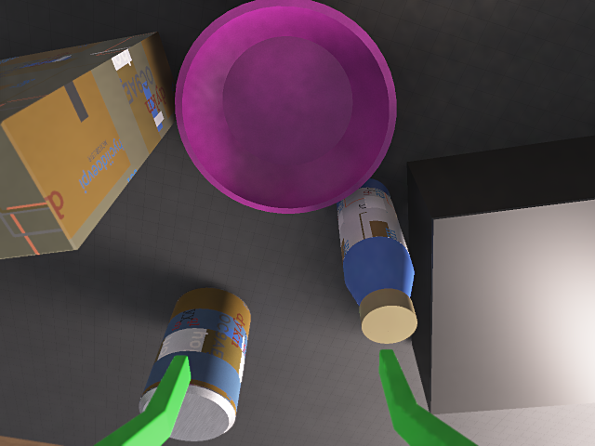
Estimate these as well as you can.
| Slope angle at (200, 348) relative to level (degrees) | 90 degrees |
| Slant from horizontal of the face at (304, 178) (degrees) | 50 degrees |
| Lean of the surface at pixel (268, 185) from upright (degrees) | 37 degrees |
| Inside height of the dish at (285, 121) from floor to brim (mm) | 29 millimetres |
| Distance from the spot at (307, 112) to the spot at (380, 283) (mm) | 130 millimetres |
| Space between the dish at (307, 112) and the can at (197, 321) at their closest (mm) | 115 millimetres |
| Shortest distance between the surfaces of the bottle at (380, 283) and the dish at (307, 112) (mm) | 8 millimetres |
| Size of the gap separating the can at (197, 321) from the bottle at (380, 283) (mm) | 128 millimetres |
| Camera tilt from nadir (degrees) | 34 degrees |
